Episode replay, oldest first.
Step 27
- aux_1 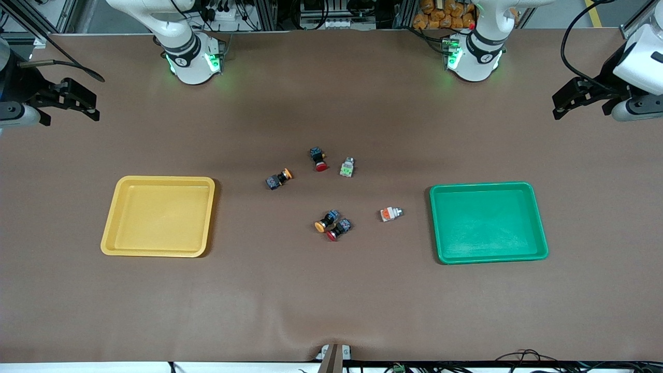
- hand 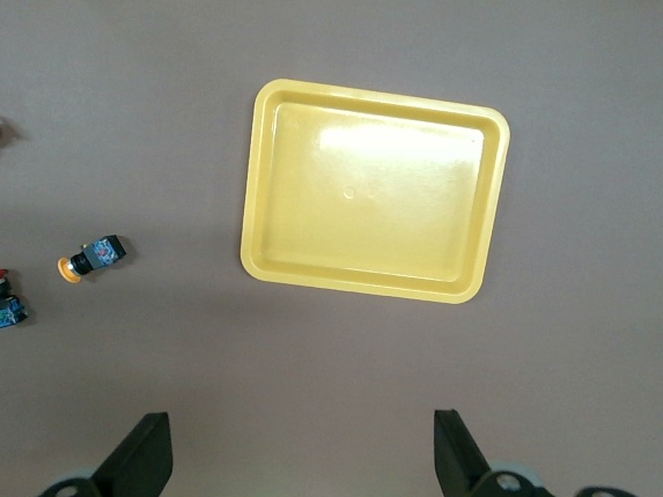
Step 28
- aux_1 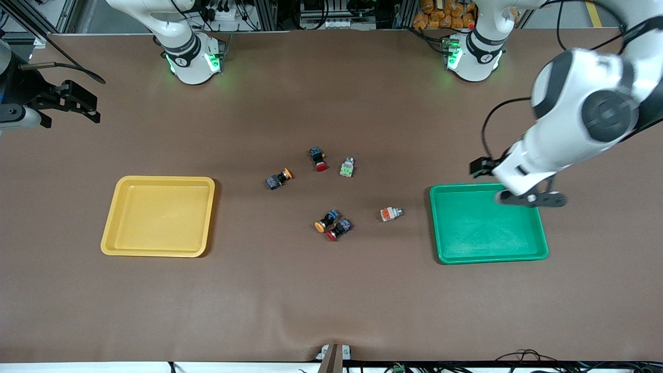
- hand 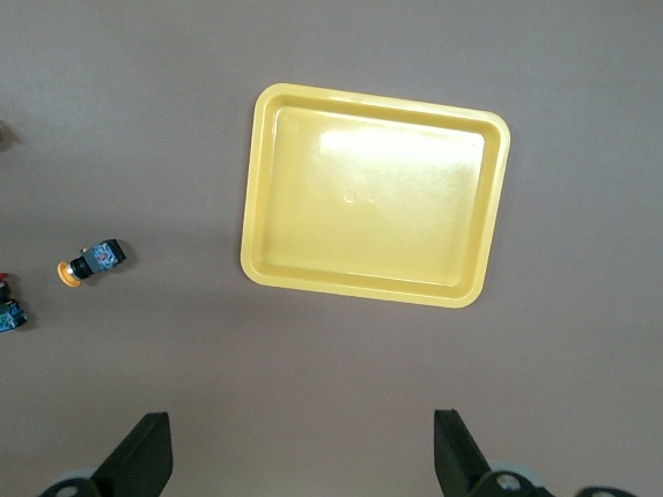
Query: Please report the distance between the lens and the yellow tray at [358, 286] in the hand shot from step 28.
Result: About 611 mm from the camera.
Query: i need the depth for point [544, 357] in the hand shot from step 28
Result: I'd say 654 mm.
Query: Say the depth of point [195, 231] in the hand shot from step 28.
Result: The depth is 624 mm.
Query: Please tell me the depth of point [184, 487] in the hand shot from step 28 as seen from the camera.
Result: Roughly 686 mm.
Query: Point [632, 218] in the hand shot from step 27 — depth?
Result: The camera is 624 mm from point [632, 218] in the hand shot from step 27.
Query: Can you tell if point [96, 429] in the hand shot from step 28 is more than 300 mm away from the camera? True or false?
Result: true
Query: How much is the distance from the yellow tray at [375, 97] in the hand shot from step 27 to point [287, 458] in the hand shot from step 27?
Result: Best guess: 544 mm.
